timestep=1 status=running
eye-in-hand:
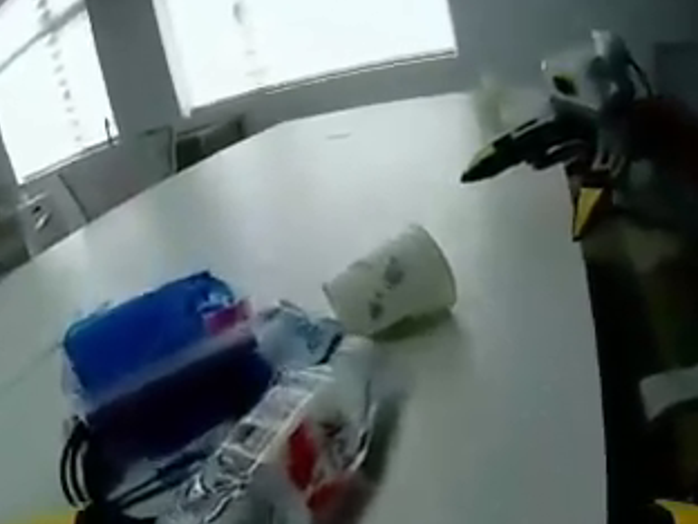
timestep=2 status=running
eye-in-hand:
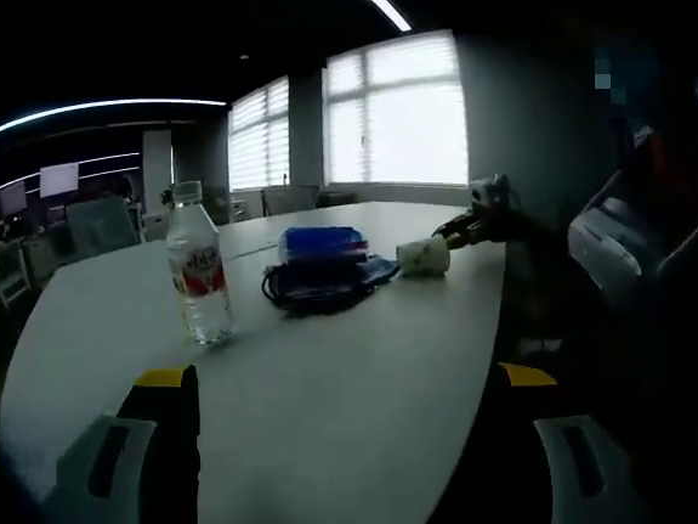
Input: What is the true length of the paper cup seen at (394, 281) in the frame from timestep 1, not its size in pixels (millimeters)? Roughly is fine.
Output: 88
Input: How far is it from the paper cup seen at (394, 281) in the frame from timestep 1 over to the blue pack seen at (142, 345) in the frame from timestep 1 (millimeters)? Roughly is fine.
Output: 182
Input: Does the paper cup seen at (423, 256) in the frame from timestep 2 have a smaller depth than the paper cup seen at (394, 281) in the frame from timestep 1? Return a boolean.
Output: false
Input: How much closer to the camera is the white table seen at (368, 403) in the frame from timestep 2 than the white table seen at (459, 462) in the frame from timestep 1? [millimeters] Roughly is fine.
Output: 66
